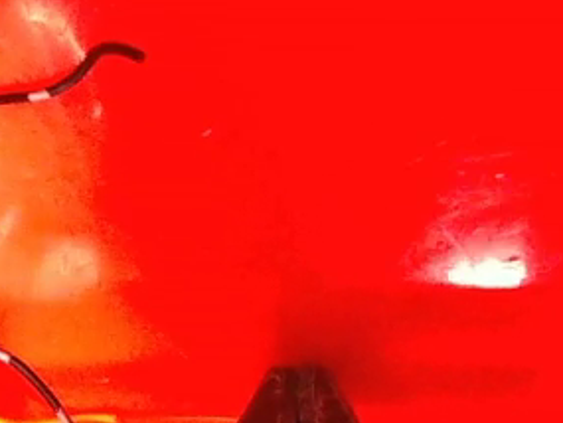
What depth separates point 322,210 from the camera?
0.438ft

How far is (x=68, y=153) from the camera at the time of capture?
0.442 ft

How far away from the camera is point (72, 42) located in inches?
4.87

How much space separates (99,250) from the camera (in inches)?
5.70

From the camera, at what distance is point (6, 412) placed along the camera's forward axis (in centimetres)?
16.3

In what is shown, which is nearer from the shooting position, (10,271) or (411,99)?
(411,99)

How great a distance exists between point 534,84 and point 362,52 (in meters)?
0.024

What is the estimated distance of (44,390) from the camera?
0.535ft

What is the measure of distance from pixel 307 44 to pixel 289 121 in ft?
0.041

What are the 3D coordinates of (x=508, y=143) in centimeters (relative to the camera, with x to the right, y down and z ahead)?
(3.3, -1.0, 12.2)

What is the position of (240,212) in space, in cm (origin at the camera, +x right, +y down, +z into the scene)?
(-0.7, 0.0, 13.6)

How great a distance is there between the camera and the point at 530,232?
0.427 feet

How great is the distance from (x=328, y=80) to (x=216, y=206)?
0.029m

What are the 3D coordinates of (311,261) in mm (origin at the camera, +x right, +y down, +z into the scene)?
(5, 8, 140)

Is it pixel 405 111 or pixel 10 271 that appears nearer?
pixel 405 111

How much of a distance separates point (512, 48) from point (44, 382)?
107 millimetres

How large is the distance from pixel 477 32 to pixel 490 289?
0.144ft

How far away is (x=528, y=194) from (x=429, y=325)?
3.0cm

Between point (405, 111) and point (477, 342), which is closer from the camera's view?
point (405, 111)

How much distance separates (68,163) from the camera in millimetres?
136

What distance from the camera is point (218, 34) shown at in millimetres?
120
